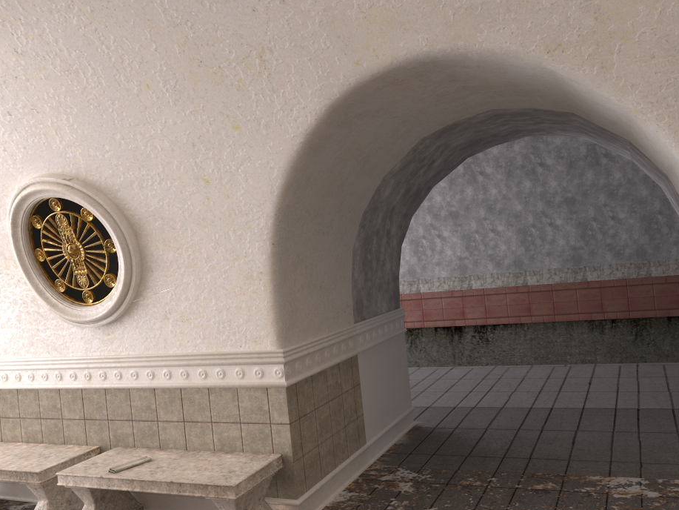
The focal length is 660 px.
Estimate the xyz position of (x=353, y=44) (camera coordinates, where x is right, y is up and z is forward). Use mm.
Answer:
(76, 1139, 3568)

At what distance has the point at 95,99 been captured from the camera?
4.28 metres

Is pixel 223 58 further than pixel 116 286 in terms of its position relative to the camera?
No

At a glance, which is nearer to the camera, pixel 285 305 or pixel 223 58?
pixel 223 58

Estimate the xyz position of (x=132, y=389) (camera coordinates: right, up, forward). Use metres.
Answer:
(-1.61, -1.05, 5.09)

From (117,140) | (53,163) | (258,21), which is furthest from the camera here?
(53,163)

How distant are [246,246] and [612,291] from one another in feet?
28.2

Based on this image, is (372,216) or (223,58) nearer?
(223,58)

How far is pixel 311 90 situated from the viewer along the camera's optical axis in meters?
3.81

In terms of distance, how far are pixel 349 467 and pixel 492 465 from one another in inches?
46.3

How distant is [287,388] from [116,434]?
5.30 ft

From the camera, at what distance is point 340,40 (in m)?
3.57

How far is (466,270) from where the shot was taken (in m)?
12.2

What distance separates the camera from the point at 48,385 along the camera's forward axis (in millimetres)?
5433

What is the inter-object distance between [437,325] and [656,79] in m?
9.54

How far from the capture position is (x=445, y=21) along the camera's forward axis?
3.36 metres

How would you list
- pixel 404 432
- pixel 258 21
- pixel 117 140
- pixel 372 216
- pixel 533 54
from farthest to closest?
pixel 404 432 > pixel 372 216 > pixel 117 140 > pixel 258 21 > pixel 533 54

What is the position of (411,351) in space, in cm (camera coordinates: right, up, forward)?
(140, -189, 1286)

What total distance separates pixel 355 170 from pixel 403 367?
258 centimetres

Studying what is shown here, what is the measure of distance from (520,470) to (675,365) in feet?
14.3

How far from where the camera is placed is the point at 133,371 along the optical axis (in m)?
5.07

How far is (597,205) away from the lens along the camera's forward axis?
11.1 metres

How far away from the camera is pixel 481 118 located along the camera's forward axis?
5397 millimetres
